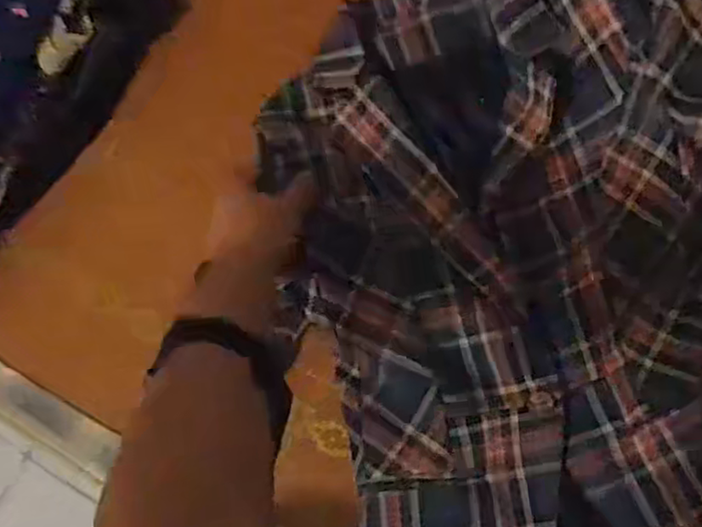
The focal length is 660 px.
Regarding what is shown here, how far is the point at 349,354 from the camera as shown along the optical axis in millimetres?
594

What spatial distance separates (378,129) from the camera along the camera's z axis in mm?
624

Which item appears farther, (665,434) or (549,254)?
(549,254)

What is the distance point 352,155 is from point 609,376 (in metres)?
0.303

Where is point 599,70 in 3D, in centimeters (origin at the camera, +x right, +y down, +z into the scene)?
(21.7, -16.6, 57.4)

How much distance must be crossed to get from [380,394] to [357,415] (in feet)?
0.090

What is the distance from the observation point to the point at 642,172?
53.1 cm

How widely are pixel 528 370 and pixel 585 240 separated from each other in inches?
4.86

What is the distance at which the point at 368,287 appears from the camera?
59.6cm

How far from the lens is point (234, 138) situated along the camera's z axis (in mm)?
768

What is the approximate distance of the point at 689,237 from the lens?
530 mm

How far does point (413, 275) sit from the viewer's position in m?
0.588

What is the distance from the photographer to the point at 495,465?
21.17 inches

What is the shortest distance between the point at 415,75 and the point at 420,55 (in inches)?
0.74

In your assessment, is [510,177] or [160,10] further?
[160,10]

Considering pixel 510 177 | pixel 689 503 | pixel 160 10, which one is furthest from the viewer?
pixel 160 10

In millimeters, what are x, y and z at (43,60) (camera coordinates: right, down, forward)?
(-263, -172, 679)

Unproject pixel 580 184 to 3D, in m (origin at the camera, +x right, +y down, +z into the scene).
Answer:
(0.204, -0.070, 0.576)

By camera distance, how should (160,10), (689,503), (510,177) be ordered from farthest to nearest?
(160,10) → (510,177) → (689,503)

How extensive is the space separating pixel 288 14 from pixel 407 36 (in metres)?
0.180

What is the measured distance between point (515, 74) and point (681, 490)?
39.3 centimetres

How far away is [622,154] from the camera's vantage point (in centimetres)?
55.8

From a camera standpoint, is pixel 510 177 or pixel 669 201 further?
pixel 510 177
